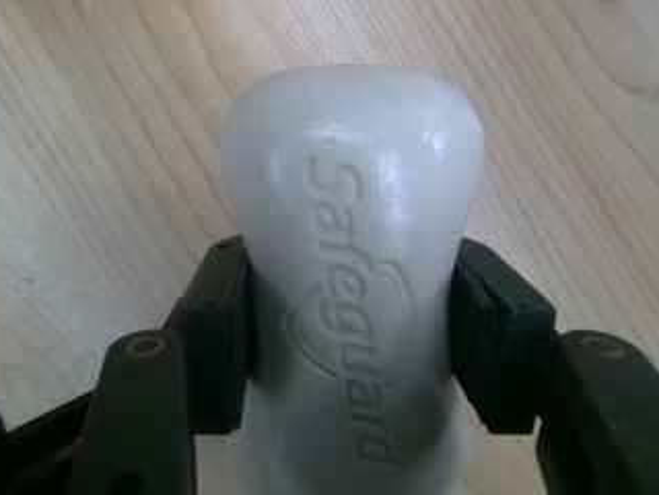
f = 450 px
**Question:** Quick one: depth of the white soap bar located at [353, 238]?
**Answer:** 7 centimetres

**Question:** Quick one: depth of the worktop located at [29, 155]?
**Answer:** 14 centimetres

**Question:** Quick one: depth of point [369, 364]?
**Answer:** 8 centimetres

**Question:** Quick one: depth of point [532, 215]?
**Answer:** 15 centimetres

**Question:** Quick one: depth of point [318, 126]?
**Answer:** 7 centimetres

